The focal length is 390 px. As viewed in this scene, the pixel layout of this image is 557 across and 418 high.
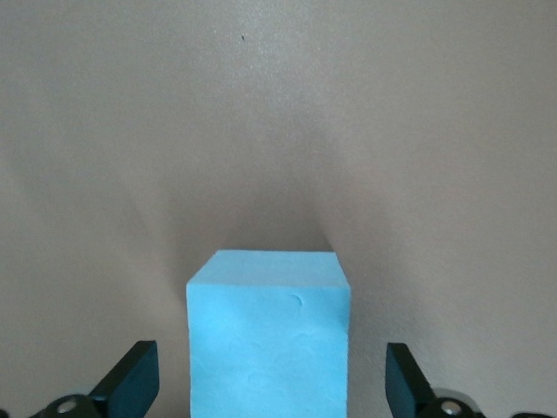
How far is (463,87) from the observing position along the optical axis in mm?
188

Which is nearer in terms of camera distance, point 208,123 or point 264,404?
point 264,404

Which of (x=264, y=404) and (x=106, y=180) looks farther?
(x=106, y=180)

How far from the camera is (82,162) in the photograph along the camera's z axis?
0.654 ft

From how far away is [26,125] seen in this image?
0.198 meters

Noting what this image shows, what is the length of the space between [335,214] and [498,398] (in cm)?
13.8

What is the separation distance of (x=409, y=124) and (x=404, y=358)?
0.372 ft

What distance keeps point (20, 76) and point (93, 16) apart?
4.7 centimetres

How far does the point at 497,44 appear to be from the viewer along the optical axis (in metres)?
0.185

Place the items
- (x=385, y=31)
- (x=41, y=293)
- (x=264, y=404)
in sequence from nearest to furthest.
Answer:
(x=264, y=404)
(x=385, y=31)
(x=41, y=293)

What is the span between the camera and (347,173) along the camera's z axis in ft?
0.640

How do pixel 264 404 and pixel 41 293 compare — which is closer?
pixel 264 404

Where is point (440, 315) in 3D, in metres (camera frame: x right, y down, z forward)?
(0.087, 0.057, 0.201)

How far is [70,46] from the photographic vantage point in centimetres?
19.3

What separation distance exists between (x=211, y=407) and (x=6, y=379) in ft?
0.453

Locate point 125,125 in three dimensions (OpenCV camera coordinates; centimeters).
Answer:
(-7.6, -4.1, 19.7)

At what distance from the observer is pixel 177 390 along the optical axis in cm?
21.2

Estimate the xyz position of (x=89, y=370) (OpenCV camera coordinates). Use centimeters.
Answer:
(-10.3, 8.8, 21.2)

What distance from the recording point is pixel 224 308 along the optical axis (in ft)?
0.480

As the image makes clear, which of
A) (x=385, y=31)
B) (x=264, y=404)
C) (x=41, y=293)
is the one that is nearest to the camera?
(x=264, y=404)

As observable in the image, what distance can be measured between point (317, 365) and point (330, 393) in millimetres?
13

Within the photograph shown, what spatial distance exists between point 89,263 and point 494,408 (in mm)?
234

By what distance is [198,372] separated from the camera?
0.490 ft
